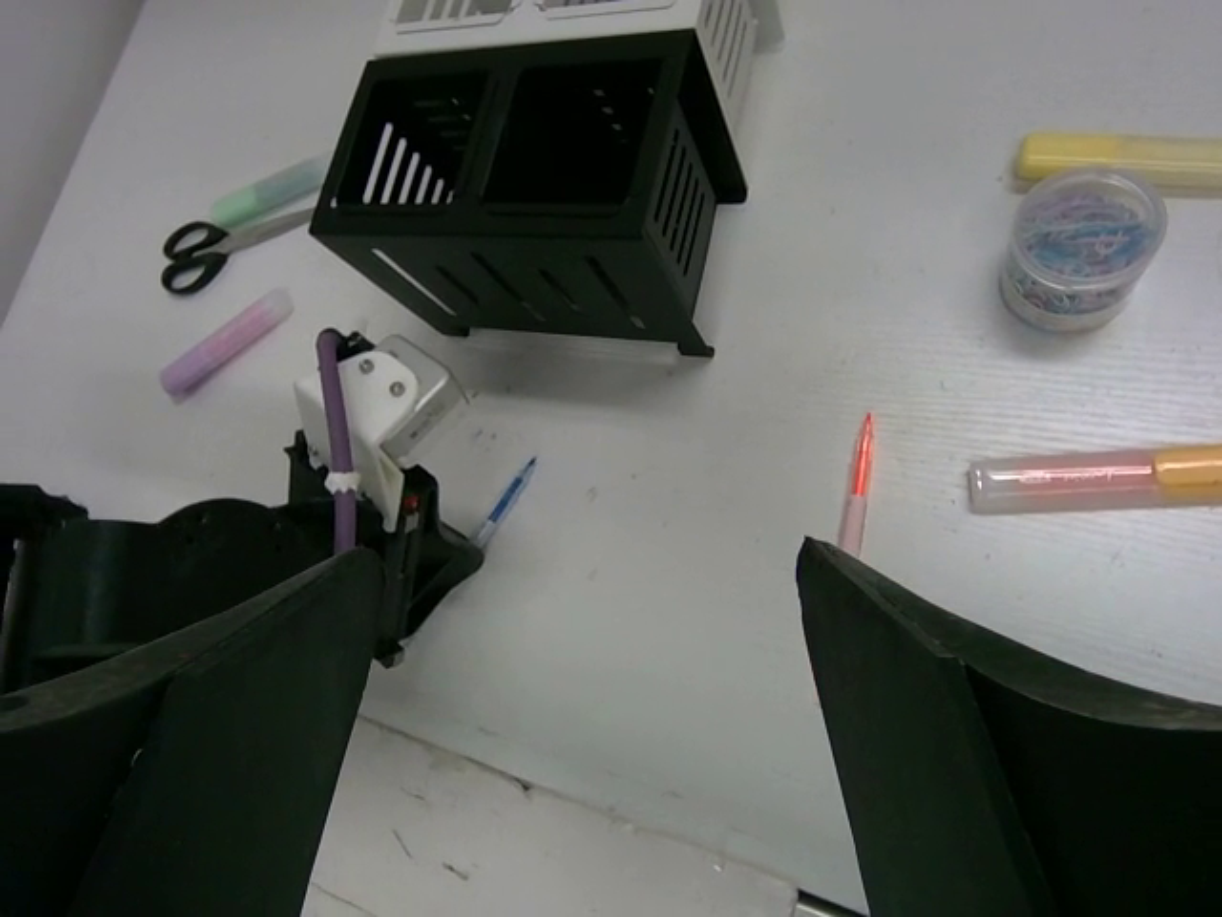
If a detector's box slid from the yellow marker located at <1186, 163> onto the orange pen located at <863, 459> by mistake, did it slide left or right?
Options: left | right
left
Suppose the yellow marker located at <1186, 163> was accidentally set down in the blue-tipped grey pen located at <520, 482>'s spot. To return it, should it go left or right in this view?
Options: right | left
right
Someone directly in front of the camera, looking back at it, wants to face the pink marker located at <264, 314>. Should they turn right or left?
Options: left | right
right
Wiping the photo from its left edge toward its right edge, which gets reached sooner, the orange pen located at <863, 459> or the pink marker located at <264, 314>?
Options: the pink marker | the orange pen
the pink marker
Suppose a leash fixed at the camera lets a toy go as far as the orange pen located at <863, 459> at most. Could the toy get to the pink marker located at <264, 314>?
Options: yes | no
no
